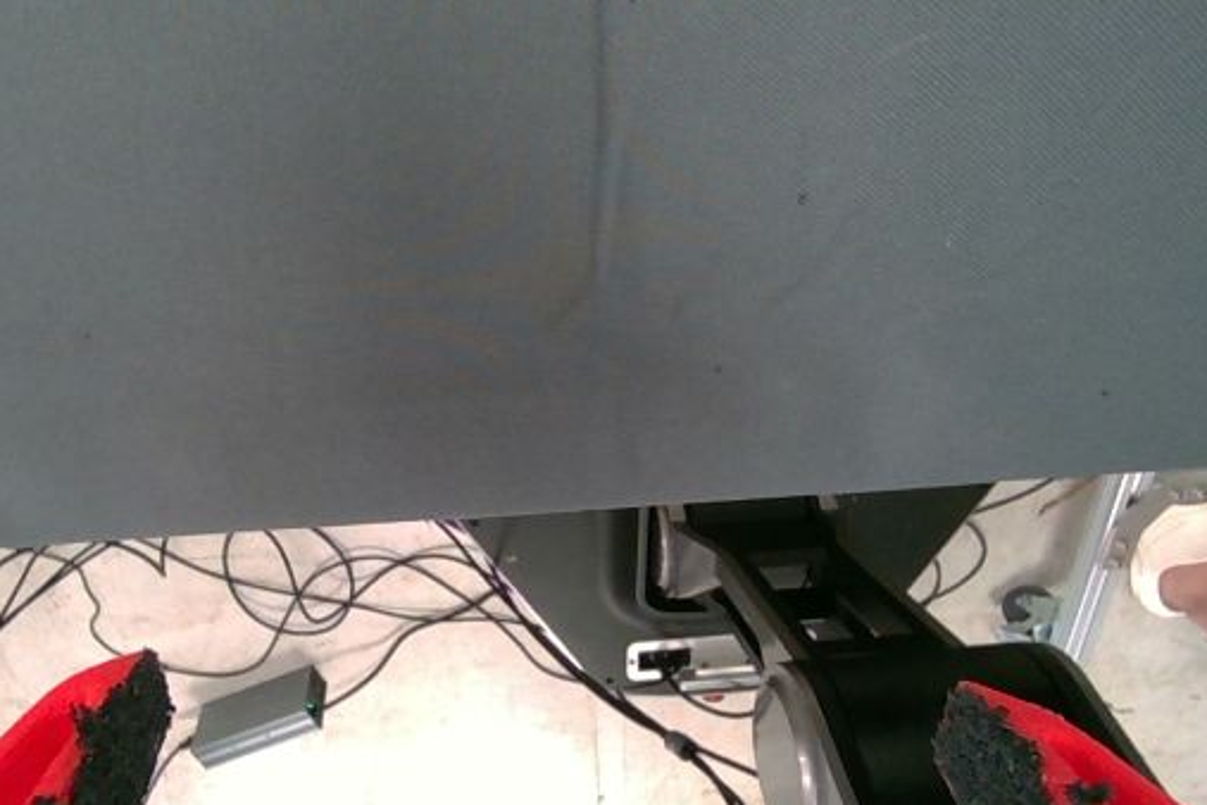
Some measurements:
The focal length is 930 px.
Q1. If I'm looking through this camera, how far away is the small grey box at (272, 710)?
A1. 4.6 ft

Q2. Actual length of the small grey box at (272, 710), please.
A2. 0.7 ft

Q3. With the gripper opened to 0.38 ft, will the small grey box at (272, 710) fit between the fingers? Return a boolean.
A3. true

